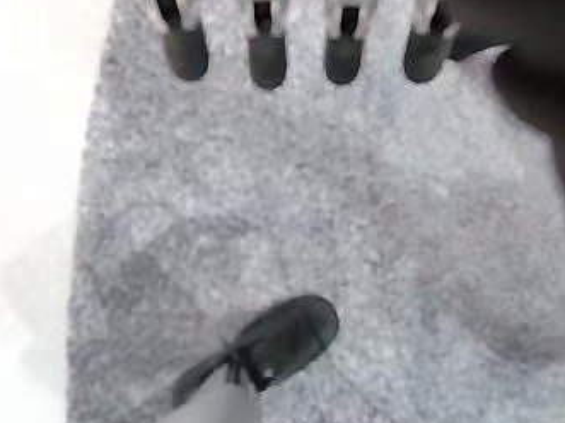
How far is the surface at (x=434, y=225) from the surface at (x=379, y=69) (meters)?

They're about 0.198 m apart.

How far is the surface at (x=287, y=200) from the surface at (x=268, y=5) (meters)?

They're about 0.458 m apart.

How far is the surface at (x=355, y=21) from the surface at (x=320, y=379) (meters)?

They're about 0.488 m apart.

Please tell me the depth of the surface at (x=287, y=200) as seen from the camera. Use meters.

Roughly 0.599 m from the viewpoint.

